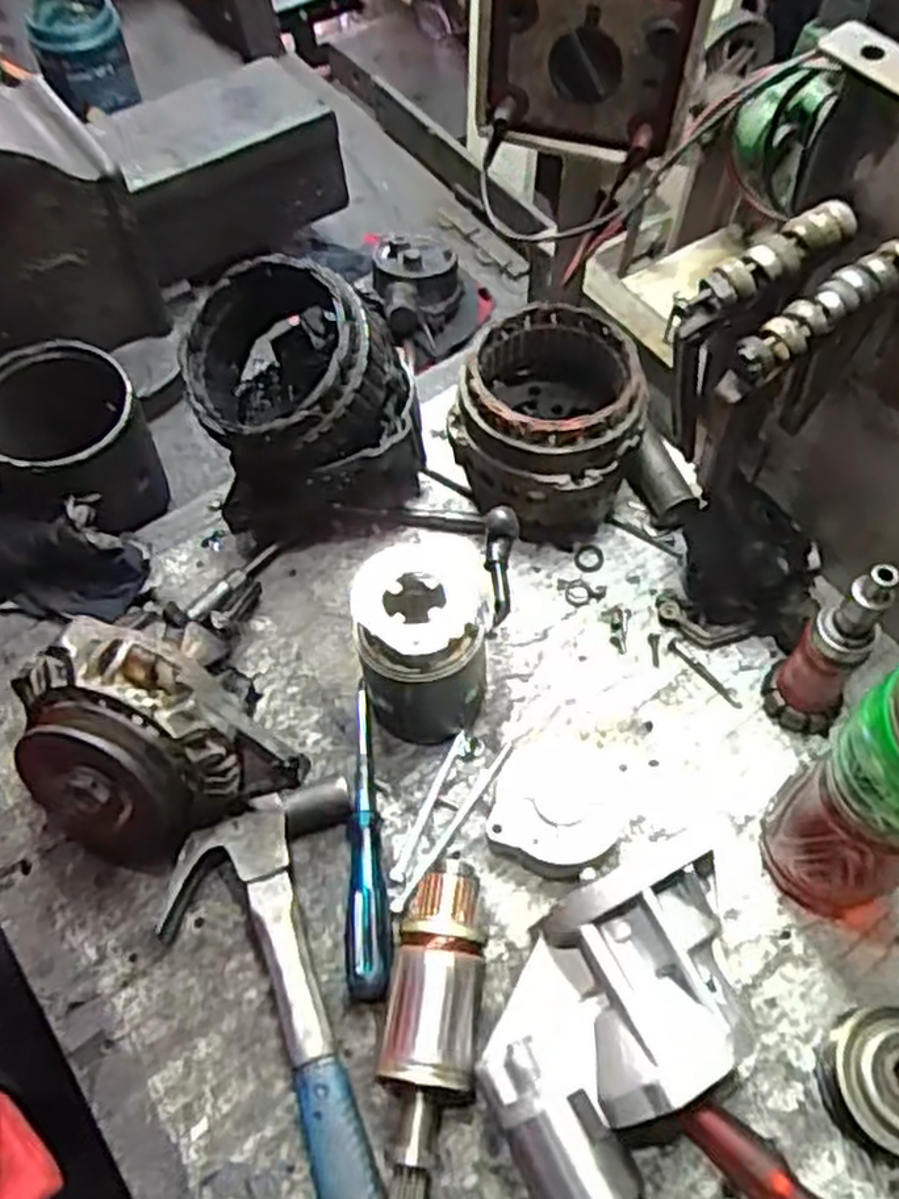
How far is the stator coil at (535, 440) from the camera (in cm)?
65.9
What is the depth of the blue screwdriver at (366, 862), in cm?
56.1
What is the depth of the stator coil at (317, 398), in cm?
63.9
